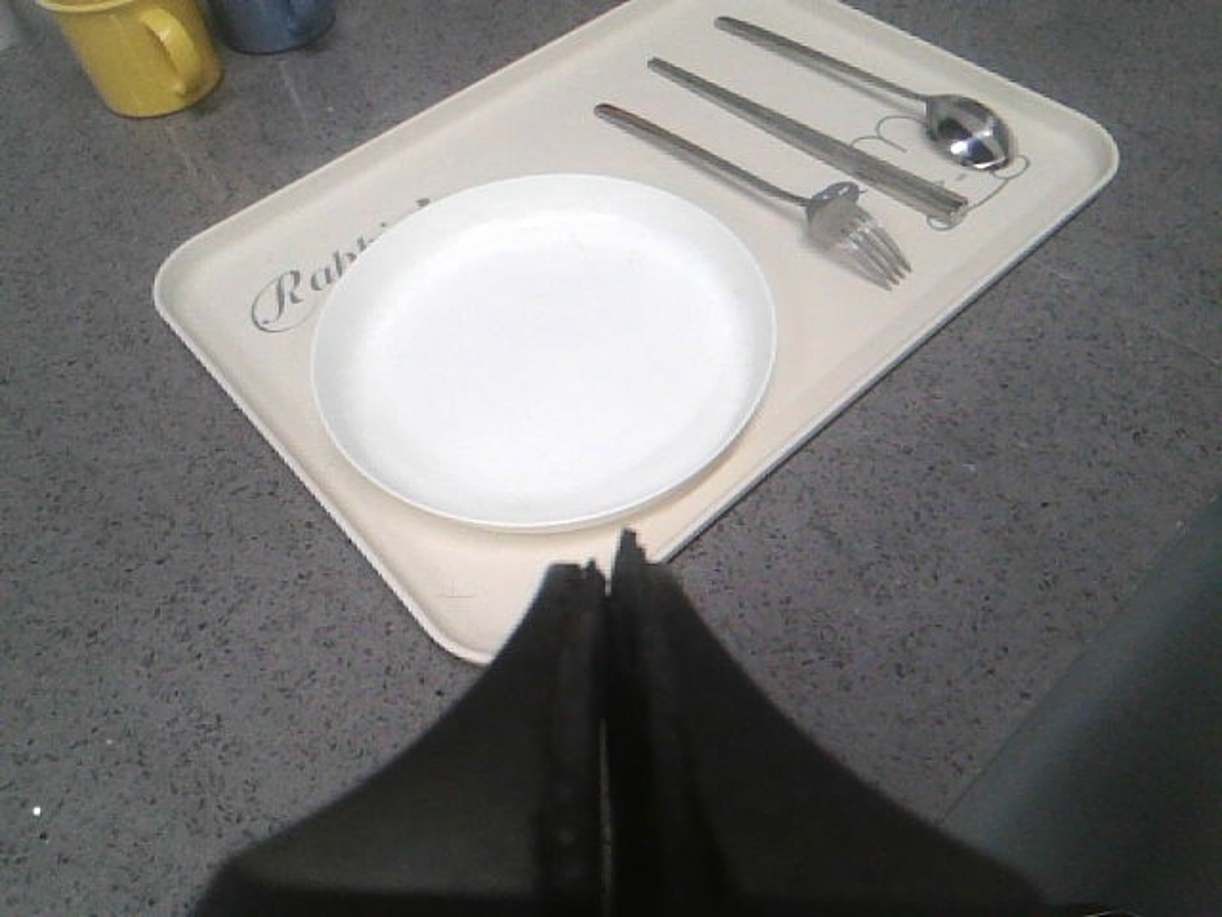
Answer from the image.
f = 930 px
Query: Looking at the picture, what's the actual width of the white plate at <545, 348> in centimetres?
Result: 18.0 cm.
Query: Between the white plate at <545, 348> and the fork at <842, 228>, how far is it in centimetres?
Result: 14.2 cm.
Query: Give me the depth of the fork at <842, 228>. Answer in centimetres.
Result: 41.1 cm.
